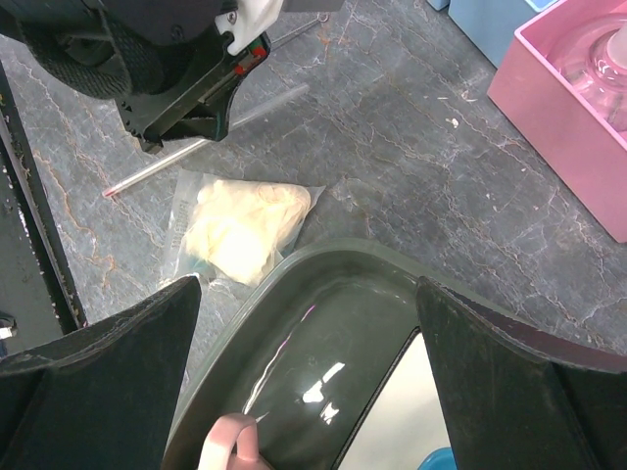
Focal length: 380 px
> Is it false that the light blue bin near (488, 22) sits left of the photo's centre?
yes
> In which direction, right or left, would the light blue bin near (488, 22) travel across the frame if it were taken away from the middle?
right
